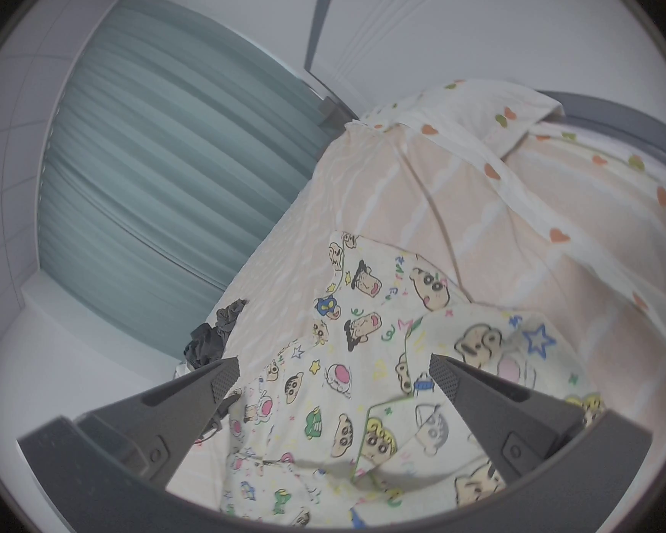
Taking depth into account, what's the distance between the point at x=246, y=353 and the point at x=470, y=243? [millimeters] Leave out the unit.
602
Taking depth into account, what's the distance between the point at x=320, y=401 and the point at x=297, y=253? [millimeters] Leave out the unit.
425
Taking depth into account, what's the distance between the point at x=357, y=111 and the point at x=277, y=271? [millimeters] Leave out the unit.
892
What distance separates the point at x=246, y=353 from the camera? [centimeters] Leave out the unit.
53.2
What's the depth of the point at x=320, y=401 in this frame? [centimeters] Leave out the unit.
24.7
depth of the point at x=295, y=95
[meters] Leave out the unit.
1.078
